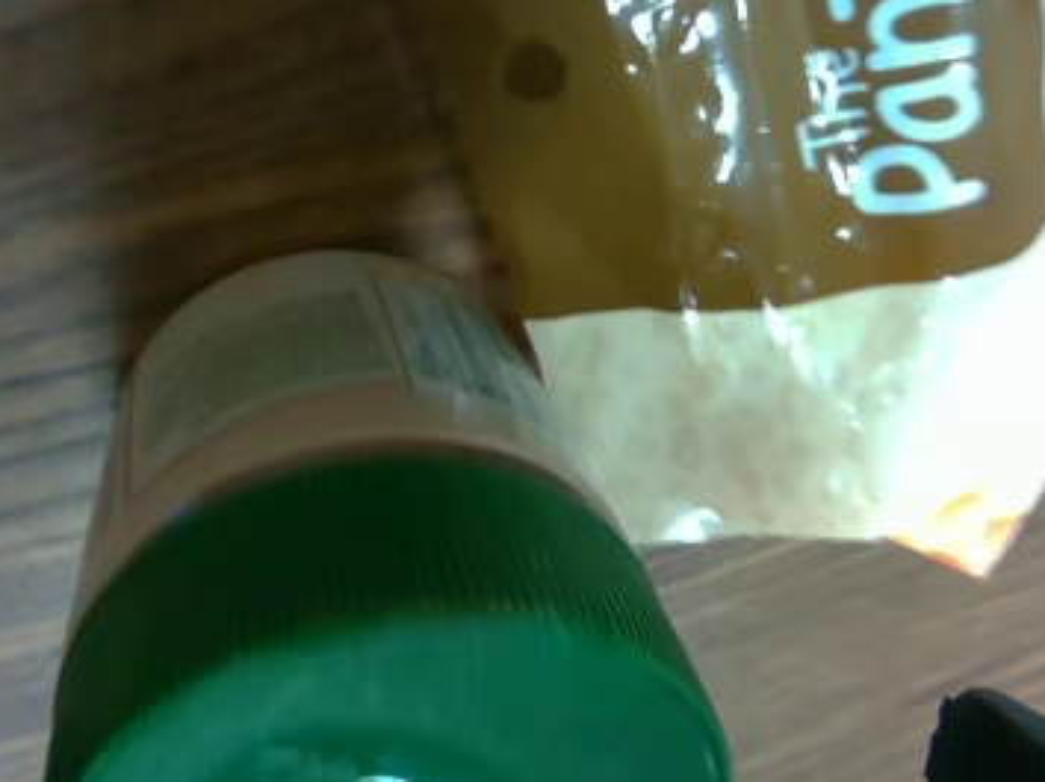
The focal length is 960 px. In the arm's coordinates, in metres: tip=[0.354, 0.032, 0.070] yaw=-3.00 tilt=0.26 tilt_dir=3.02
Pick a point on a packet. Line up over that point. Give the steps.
Packet: at (857, 87)
Spot straight below the gripper: (476, 734)
Offset right in the picture: about 0.052 m
Offset up in the picture: about 0.054 m
Picture right, in the arm's axes = (cos(yaw), sin(yaw)) = (cos(-3.00), sin(-3.00)) = (-0.990, -0.141)
Picture up, in the arm's axes = (-sin(yaw), cos(yaw)) = (0.141, -0.990)
Move = offset right * picture right + offset up * picture up = 0.052 * (-0.990, -0.141) + 0.054 * (0.141, -0.990) = (-0.044, -0.061) m
New position = tip + move = (0.354, 0.032) + (-0.044, -0.061) = (0.310, -0.029) m
Distance to move = sqrt((-0.044)^2 + (-0.061)^2) = 0.075 m
Lined up before the move (within 0.02 m)? 0.075 >= 0.02, so no
